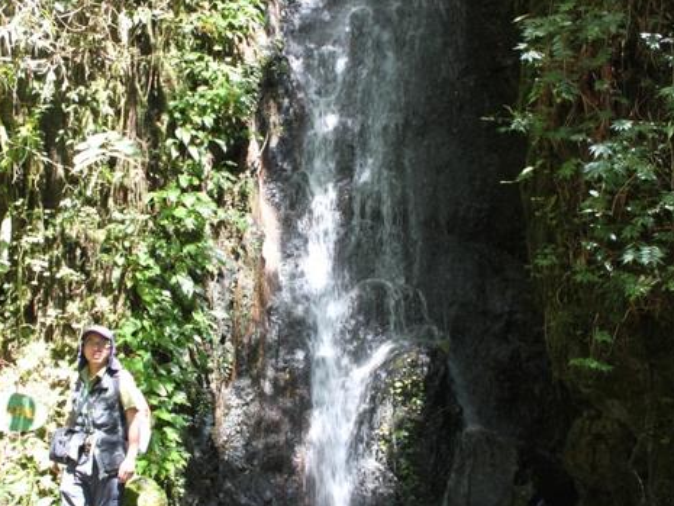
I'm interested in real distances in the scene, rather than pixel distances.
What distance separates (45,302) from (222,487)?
2322mm

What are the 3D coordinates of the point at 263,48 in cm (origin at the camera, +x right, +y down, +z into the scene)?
(-83, -227, 725)

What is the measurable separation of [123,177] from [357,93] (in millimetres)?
3439

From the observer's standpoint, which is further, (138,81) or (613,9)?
(138,81)

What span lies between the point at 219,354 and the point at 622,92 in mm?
4018

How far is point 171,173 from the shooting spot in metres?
5.90

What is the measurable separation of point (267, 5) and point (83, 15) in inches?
104

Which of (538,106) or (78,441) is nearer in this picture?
(78,441)

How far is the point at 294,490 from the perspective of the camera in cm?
624

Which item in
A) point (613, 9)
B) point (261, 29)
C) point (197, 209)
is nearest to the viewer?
point (613, 9)

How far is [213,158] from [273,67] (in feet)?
5.59

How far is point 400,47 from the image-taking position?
813 cm

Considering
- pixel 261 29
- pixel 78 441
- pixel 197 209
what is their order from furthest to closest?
pixel 261 29 → pixel 197 209 → pixel 78 441

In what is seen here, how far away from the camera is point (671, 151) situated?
4.13 m

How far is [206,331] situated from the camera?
572 cm

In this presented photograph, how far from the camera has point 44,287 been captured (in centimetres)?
515

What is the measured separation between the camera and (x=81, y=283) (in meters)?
5.23

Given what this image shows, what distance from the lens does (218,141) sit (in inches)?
241

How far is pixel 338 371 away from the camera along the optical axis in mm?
6791

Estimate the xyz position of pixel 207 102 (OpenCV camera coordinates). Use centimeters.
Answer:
(-122, -143, 613)

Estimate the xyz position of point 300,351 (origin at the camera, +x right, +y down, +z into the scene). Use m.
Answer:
(-0.38, 1.03, 6.76)

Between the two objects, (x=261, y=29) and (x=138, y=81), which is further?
(x=261, y=29)

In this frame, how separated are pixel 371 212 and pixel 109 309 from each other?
3331 millimetres
